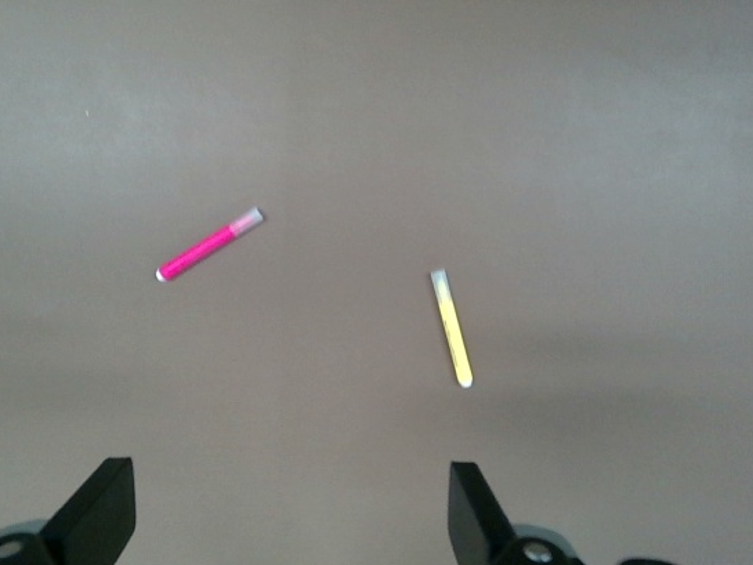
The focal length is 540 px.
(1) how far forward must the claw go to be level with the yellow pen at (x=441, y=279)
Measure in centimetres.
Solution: approximately 42.7 centimeters
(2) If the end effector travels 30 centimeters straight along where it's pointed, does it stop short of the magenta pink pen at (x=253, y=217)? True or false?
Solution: true
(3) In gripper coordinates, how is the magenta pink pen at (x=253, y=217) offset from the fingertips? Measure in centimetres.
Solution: left by 7.1 centimeters, up by 7.7 centimeters and forward by 43.2 centimeters
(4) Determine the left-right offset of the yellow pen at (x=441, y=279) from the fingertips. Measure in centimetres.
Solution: right by 13.5 centimeters
